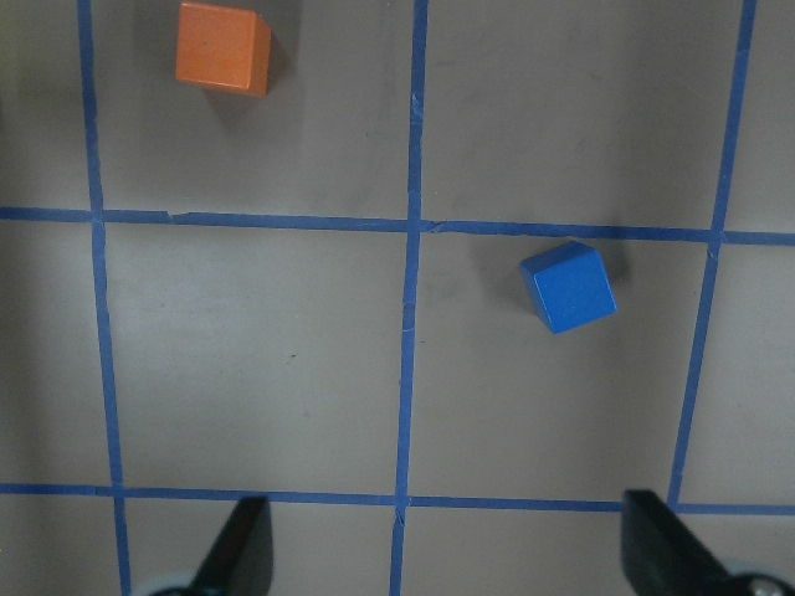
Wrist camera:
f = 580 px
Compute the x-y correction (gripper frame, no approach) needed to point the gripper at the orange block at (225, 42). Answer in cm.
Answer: 12.6 cm to the left, 19.8 cm up
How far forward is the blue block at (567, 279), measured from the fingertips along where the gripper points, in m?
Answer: 0.255 m
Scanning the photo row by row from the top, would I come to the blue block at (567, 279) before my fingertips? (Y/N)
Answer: Y
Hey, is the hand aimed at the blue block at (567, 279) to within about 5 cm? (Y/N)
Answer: N
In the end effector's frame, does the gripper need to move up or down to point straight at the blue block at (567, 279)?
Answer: up
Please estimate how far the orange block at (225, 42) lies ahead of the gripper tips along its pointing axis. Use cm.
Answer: 23.6 cm
